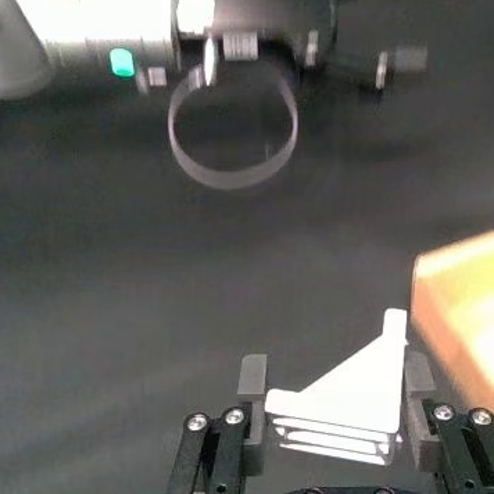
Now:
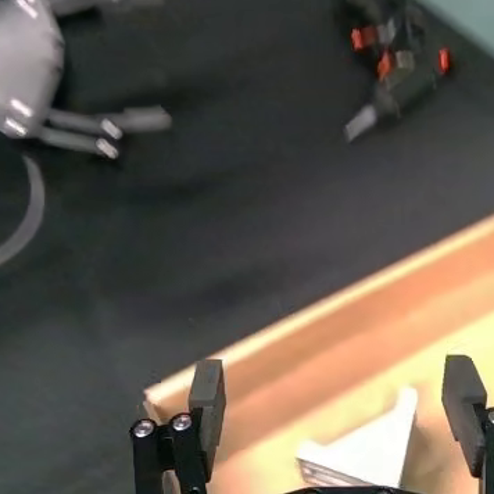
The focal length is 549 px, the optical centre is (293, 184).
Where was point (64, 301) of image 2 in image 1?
[303, 223]
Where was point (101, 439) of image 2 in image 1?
[354, 320]
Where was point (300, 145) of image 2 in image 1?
[491, 124]
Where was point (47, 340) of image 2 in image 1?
[294, 248]
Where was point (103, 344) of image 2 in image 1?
[343, 254]
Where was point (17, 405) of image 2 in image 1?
[277, 291]
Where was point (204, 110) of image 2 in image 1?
[400, 96]
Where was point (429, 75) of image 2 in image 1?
out of view
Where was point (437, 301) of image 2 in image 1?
out of view
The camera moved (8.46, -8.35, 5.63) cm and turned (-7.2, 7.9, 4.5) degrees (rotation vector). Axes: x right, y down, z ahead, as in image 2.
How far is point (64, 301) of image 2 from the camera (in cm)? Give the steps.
Match in image 1: (303, 223)
Lens distortion: small
Corrected for the turn = (303, 223) rotated by (7.2, -7.9, -4.5) degrees = (227, 156)
Parallax in x = 227 - 64 = 163 px
Pixels from centre = 227 - 293 = -66 px
Depth = (focal length * move right - pixels from centre * move ahead) / parallax = (549 * 8.46 - (-66) * 5.63) / 163 = (4644.54 - (-371.58)) / 163 = 5016.12 / 163 = 30.8 cm
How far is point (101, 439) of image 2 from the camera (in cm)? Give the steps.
Match in image 1: (354, 320)
Lens distortion: small
Corrected for the turn = (354, 320) rotated by (7.2, -7.9, -4.5) degrees = (285, 246)
Parallax in y = 246 - 439 = -193 px
Pixels from centre = 246 - 184 = 62 px
Depth = (focal length * move down - pixels from centre * move ahead) / parallax = (549 * (-8.35) - 62 * 5.63) / (-193) = (-4584.15 - 349.06) / (-193) = -4933.21 / (-193) = 25.6 cm
